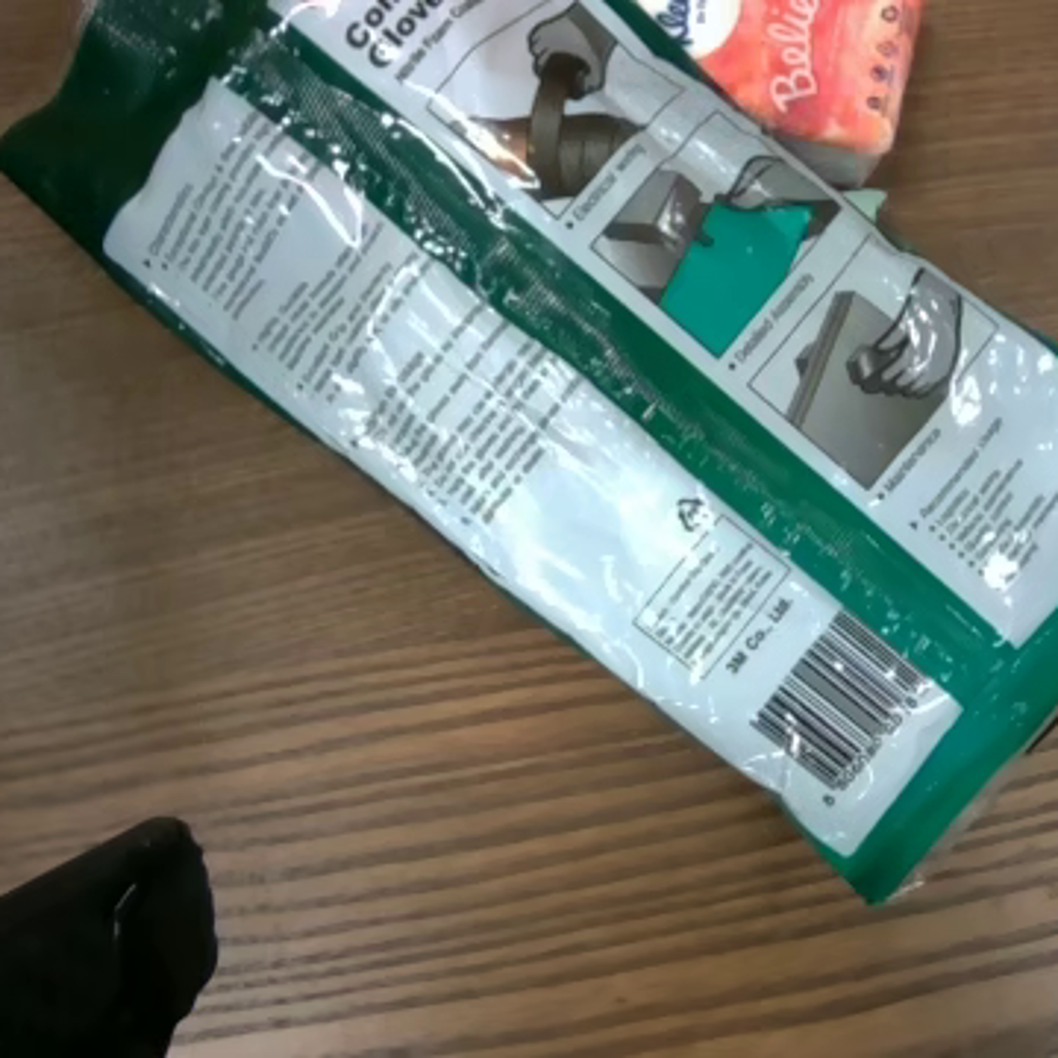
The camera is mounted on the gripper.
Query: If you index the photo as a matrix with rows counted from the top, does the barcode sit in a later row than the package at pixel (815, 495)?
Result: yes
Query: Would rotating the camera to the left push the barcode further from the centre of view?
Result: yes
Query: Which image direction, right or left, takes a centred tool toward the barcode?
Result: right
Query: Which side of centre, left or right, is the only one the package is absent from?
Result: left
